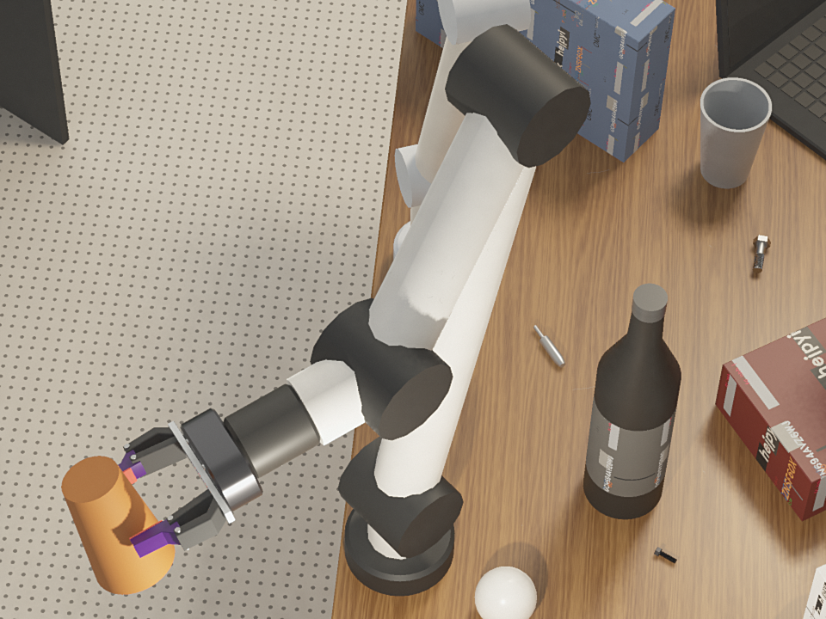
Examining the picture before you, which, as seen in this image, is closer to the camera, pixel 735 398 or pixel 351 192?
pixel 735 398

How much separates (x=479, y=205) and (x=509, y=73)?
10.5cm

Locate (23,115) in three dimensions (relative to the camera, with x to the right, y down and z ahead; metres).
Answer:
(-0.558, -0.278, 3.843)

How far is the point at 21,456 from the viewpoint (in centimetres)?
351.5

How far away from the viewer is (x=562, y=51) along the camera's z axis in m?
2.737

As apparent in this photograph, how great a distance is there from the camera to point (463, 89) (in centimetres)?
208.4

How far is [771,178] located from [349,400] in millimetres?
830

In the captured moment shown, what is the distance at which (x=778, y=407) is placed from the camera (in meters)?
2.528

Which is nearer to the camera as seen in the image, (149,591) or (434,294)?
(434,294)

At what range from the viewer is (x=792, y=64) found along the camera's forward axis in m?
2.859

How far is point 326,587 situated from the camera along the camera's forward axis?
11.169 ft

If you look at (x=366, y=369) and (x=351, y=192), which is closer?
(x=366, y=369)

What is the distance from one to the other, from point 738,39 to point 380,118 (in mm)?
1112

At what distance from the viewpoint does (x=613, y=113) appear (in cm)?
274.6

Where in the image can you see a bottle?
(633, 413)

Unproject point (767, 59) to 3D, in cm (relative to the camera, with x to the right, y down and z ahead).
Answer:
(37.8, -26.7, 286.3)

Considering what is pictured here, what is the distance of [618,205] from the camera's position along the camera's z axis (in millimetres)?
2758

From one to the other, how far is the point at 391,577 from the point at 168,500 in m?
1.069

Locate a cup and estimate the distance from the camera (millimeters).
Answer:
[113,526], 2063 millimeters
